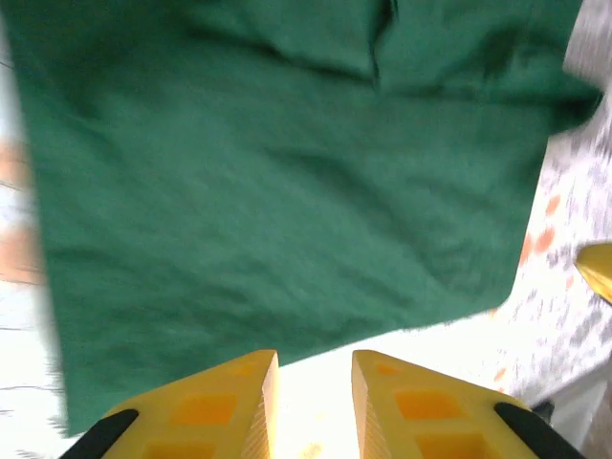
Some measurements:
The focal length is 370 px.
**Question:** I need to know: is the surface at (357, 137) over 20 inches from the camera?
**Answer:** No.

**Question:** Ranking the surface at (214, 411) and the surface at (401, 135) by distance from the camera, which comes out farther?
**Answer:** The surface at (401, 135).

**Question:** Need depth of the surface at (375, 165) from the camera.
**Answer:** Roughly 8.8 inches.

**Question:** Does the surface at (249, 58) or the surface at (423, 339) sit farther from the camera?
**Answer:** The surface at (423, 339).

**Question:** distance camera the surface at (1, 312)
**Answer:** Roughly 6.2 inches.

**Question:** How distant is the surface at (1, 312) from the surface at (401, 135)?
**Answer:** Roughly 8.6 inches.

